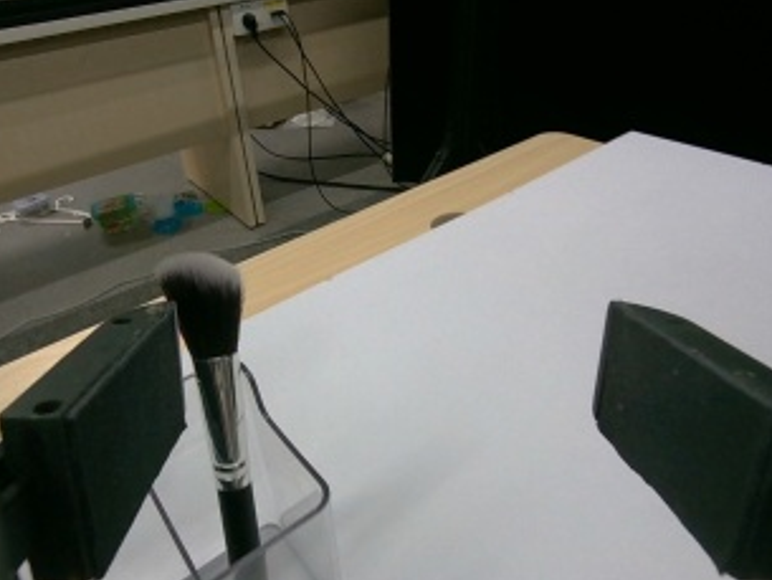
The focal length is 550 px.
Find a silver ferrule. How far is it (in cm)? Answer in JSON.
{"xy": [213, 371], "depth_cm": 17.5}
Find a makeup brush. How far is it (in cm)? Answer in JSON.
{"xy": [198, 279], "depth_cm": 16.8}
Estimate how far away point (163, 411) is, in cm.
9.0
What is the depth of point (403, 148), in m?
1.511
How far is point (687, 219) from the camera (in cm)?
43.0
